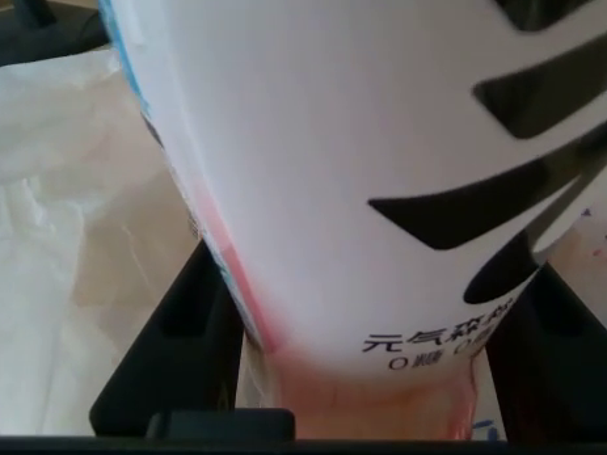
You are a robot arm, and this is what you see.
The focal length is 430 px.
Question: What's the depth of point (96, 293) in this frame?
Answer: Point (96, 293) sits about 189 mm away.

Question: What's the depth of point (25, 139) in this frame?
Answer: Point (25, 139) sits about 168 mm away.

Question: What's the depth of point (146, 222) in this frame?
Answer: Point (146, 222) sits about 216 mm away.

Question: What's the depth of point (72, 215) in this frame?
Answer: Point (72, 215) sits about 191 mm away.

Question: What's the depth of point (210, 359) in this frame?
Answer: Point (210, 359) sits about 76 mm away.

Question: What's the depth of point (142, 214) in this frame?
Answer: Point (142, 214) sits about 218 mm away.

